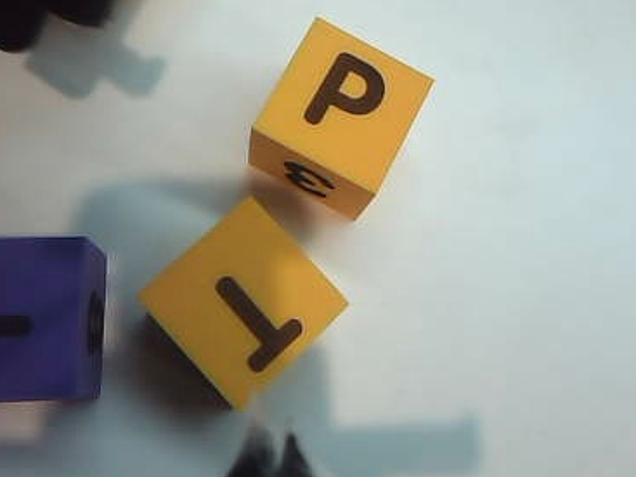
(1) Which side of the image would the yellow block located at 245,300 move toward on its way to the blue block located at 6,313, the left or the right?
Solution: Left
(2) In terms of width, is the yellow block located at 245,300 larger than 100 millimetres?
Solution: No
